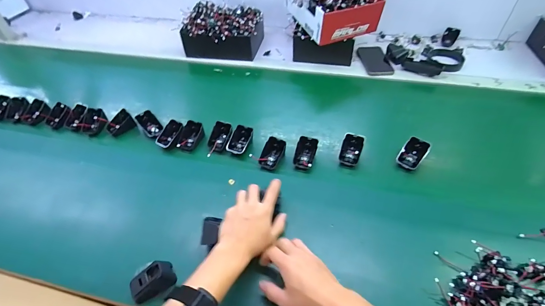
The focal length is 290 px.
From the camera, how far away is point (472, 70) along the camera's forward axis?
33.09 inches

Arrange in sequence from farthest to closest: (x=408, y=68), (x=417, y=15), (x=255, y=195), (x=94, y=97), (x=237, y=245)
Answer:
(x=94, y=97), (x=417, y=15), (x=408, y=68), (x=255, y=195), (x=237, y=245)

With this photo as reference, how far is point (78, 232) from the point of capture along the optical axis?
0.558m

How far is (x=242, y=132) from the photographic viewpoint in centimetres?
65.8

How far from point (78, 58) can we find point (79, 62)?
27 millimetres

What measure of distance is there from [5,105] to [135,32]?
50.4 centimetres

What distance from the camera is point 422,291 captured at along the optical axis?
448 millimetres

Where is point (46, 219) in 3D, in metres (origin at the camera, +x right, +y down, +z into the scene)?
(-0.446, 0.131, 0.567)

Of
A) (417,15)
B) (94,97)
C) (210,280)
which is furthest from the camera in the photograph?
(94,97)

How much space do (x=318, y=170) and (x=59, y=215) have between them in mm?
534

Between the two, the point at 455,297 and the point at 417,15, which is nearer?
the point at 455,297

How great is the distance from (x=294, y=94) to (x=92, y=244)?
0.653m

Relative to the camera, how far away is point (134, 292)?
0.457 meters

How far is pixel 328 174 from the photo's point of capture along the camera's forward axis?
2.016 ft

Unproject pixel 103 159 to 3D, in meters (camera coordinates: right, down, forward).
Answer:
(-0.388, 0.014, 0.661)

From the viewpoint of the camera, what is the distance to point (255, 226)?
1.510 ft

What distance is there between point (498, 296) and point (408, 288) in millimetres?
117

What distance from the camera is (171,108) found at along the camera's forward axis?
1.603 metres

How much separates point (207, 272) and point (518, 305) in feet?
1.494

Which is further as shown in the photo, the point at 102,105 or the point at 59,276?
the point at 102,105

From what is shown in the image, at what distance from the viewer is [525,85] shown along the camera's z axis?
79.1 cm

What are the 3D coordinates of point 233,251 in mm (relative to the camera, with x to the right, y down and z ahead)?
(-58, 147, 426)

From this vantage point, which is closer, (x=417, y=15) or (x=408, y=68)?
(x=408, y=68)
